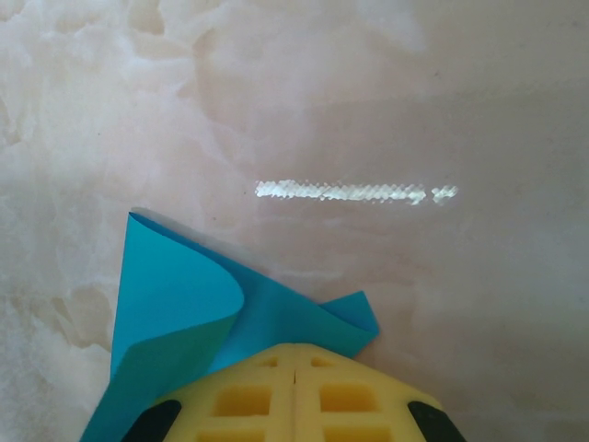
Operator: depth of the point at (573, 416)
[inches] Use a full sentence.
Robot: In camera coordinates, the point at (573, 416) has a depth of 2.7in.
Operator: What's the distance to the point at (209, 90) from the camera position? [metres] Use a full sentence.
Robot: From where the picture was taken, the point at (209, 90) is about 0.094m away.
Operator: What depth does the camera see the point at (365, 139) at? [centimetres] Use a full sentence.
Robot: The distance between the lens and the point at (365, 139) is 7.8cm.
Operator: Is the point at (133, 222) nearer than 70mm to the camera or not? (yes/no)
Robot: no
